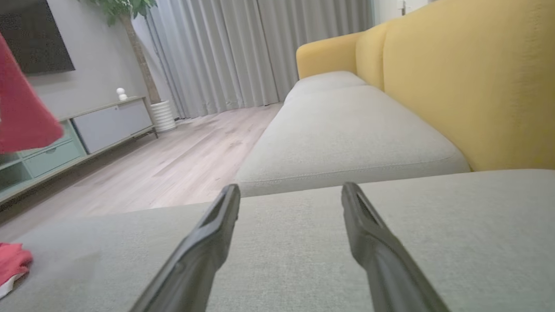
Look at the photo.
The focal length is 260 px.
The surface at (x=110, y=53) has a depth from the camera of 299 centimetres.
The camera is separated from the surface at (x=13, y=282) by 33 centimetres.
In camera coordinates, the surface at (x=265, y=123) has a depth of 271 centimetres.
